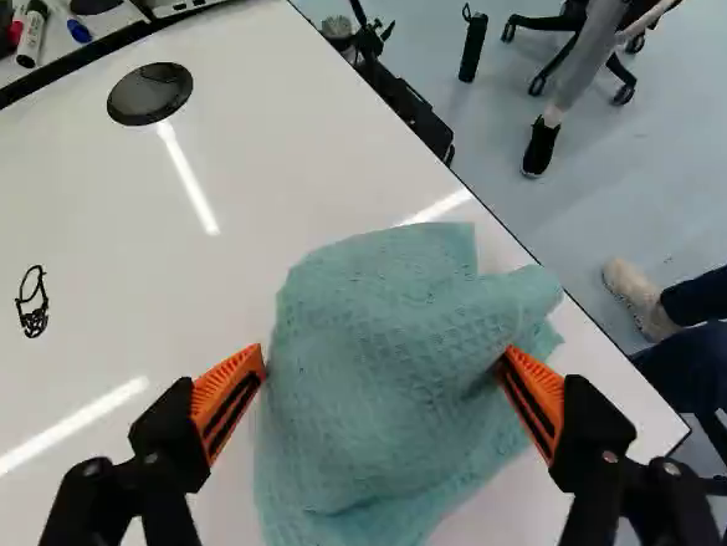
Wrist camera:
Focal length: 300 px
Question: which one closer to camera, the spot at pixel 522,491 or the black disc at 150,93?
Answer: The spot at pixel 522,491.

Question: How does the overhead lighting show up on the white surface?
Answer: As bright streaks of glare

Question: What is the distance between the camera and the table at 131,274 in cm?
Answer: 24.4 centimeters.

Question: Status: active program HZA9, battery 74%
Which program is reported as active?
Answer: The active program is HZA9.

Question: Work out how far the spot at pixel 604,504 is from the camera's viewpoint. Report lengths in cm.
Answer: 8.3 centimeters.

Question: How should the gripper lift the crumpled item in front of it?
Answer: Pinch a raised fold gently and lift slowly so it doesn't slip or snag.

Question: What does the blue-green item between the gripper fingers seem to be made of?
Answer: Soft textured fabric

